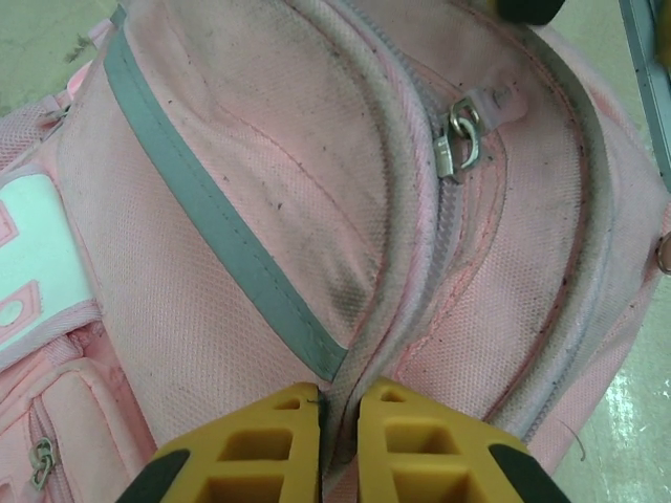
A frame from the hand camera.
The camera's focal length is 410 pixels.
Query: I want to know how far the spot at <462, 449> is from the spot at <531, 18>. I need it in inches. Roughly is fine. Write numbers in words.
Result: four inches
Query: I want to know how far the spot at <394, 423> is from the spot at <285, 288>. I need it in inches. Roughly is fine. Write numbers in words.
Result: two inches
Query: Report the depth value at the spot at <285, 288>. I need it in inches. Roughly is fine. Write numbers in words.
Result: four inches
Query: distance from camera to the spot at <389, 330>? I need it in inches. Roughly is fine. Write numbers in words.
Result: three inches
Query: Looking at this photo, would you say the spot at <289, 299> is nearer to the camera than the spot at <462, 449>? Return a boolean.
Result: false
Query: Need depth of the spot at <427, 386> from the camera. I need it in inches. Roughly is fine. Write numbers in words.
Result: four inches
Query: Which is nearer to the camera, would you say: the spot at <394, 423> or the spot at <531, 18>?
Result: the spot at <394, 423>
